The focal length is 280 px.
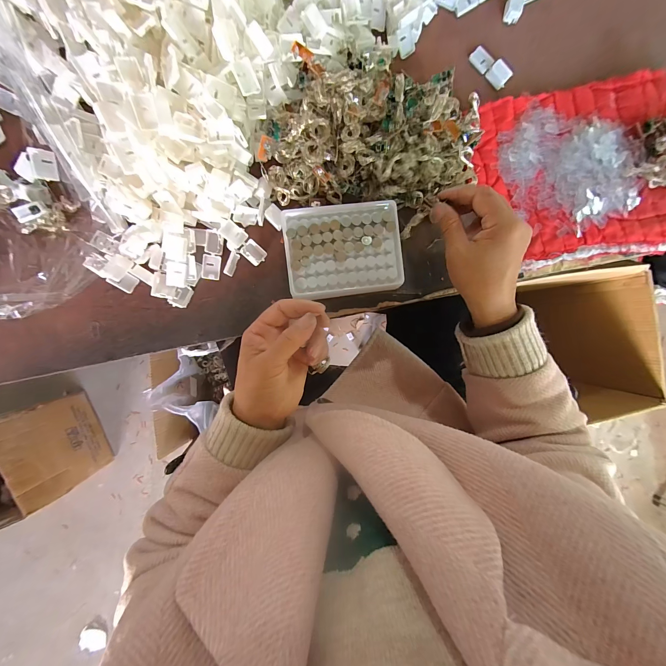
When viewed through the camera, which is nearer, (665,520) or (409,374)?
(409,374)

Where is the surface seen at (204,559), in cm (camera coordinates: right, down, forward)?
(-8.8, 15.4, 19.3)

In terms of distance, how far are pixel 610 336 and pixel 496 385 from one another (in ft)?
2.258

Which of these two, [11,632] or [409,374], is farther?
[11,632]

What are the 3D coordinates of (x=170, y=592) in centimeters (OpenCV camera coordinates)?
(-10.3, 16.5, 18.0)

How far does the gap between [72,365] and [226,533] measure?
28.4 centimetres

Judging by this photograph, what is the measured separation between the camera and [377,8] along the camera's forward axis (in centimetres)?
33.0

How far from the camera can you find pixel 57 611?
3.466 feet

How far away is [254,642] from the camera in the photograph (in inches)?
5.74

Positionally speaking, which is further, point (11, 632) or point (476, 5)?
point (11, 632)

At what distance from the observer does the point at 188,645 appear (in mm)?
168

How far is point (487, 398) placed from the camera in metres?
0.316

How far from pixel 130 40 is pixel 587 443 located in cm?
58.5

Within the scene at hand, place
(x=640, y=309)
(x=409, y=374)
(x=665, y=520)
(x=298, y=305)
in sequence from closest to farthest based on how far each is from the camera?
(x=298, y=305), (x=409, y=374), (x=640, y=309), (x=665, y=520)

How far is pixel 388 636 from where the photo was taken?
147 millimetres

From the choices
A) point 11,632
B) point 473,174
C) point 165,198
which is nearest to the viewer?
point 165,198

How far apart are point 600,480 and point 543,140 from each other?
39.2cm

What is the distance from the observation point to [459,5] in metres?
0.348

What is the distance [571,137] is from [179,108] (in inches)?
18.01

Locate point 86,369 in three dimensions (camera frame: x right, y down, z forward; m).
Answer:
(-0.867, 0.128, 0.996)

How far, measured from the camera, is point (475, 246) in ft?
0.863

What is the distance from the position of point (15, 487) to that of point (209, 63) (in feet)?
3.382

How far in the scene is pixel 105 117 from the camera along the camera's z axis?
25.5 cm
